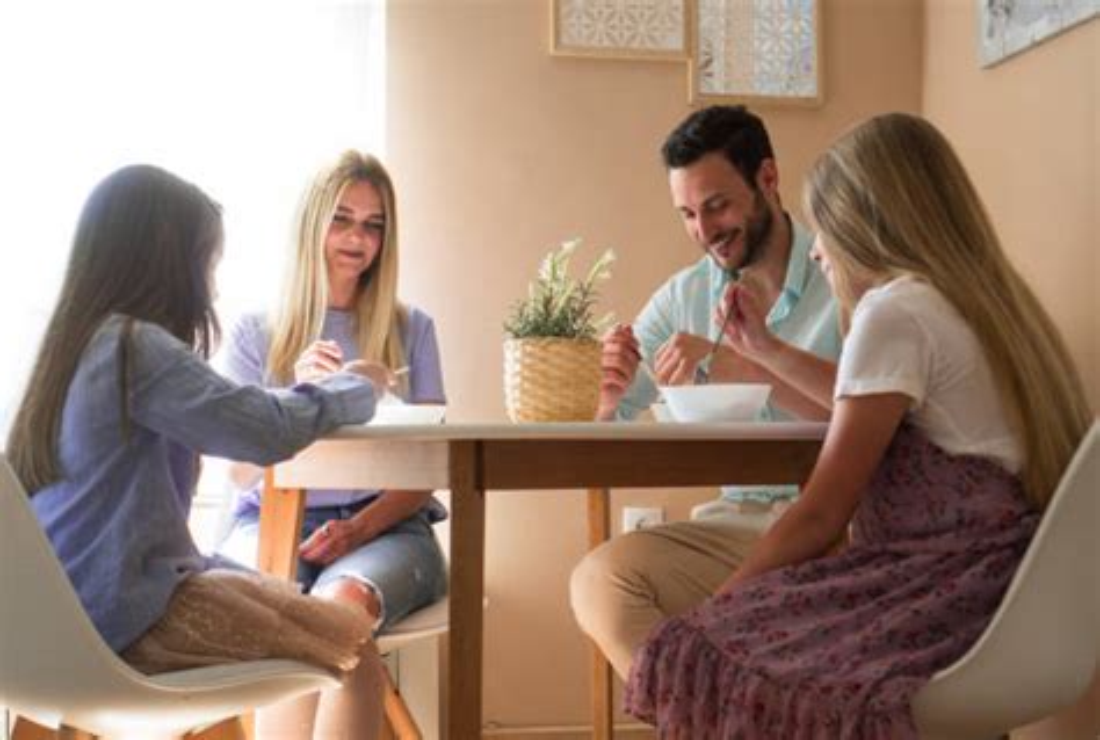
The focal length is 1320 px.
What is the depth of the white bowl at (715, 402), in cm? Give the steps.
Endpoints: (660, 396), (770, 396)
Physical size: about 14.5 cm
Size in the image = 770 - 660 = 110 px
Distance from the camera = focal length * physical size / size in the image = 1320 * 14.5 / 110 = 174.0 cm
